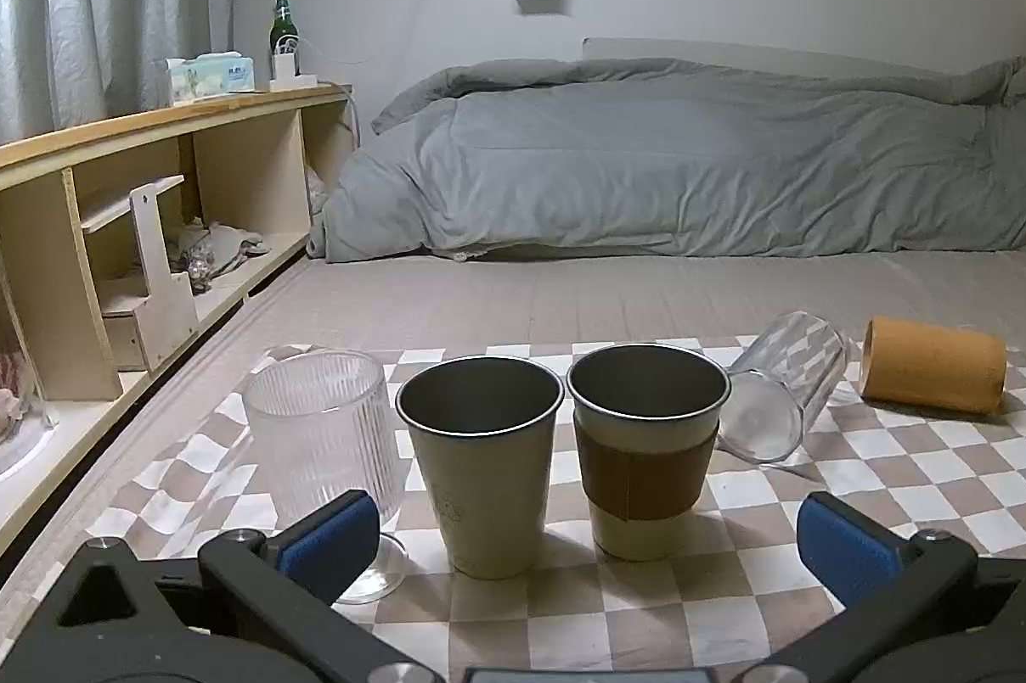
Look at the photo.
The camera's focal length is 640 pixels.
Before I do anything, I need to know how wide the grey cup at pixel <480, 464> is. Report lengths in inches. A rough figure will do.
Probably around 3in.
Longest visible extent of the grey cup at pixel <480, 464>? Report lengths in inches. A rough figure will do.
It measures roughly 5in.
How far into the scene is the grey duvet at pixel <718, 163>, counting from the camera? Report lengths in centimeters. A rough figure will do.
That's 117cm.
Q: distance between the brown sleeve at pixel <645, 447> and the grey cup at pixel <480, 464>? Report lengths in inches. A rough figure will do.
About 3in apart.
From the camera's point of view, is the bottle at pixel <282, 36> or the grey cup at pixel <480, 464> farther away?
the bottle
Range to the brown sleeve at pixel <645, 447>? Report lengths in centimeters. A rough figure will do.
Around 30cm.
